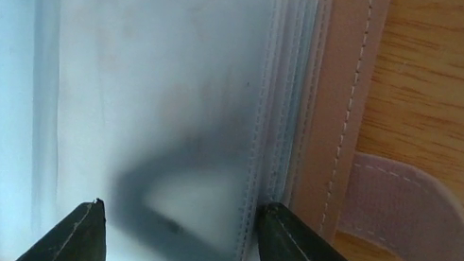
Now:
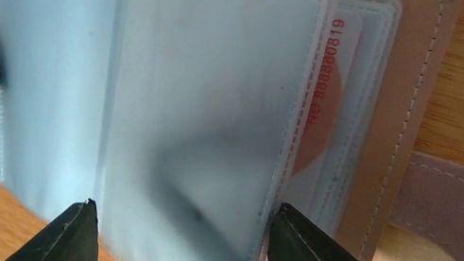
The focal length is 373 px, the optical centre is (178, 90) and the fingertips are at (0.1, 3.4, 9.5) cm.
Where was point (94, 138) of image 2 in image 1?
[27, 162]
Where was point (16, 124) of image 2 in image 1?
out of view
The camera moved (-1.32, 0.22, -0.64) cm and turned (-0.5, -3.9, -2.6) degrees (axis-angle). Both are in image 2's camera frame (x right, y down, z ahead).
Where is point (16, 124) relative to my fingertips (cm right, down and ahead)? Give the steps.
Match in image 1: out of view, so can't triangulate
Estimated depth: about 14.0 cm
Right of the camera = (x - centre x) * depth / focal length = (16 - 178) * 14.0 / 373 = -6.1 cm
Down from the camera = (y - centre y) * depth / focal length = (124 - 90) * 14.0 / 373 = 1.3 cm
Offset = (right, down, depth) - fingertips = (-6.1, 1.3, 14.0) - (0.1, 3.4, 9.5) = (-6.2, -2.1, 4.5) cm
If I closed now, would that point be between the fingertips? no
